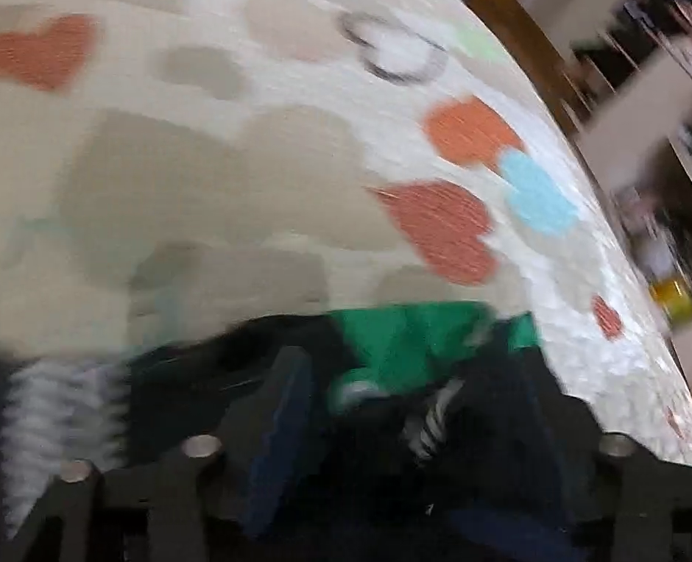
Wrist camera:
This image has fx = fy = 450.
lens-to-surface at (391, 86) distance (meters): 0.36
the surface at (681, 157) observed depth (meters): 1.14
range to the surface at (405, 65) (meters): 0.38
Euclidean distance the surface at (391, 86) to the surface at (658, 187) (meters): 1.56
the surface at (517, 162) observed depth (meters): 0.37
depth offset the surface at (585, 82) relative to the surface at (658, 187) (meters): 0.52
